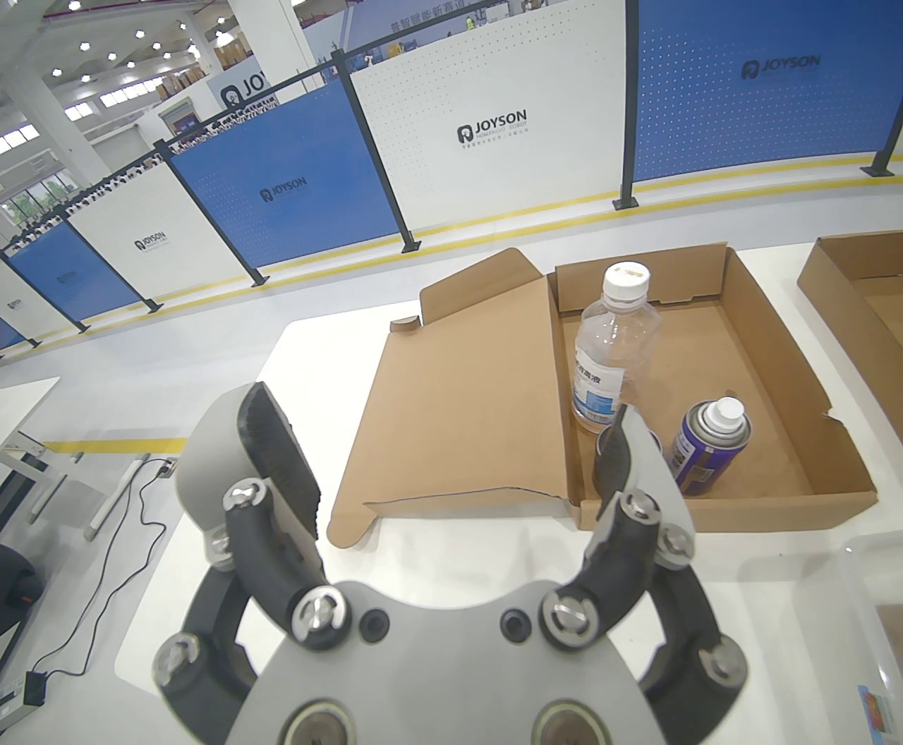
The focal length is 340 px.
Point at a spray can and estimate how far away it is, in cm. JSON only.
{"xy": [707, 444], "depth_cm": 23.7}
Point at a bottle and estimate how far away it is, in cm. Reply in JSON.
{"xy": [614, 351], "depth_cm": 26.2}
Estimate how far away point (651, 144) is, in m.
1.848
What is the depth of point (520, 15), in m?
1.501
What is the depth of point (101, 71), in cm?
291.3
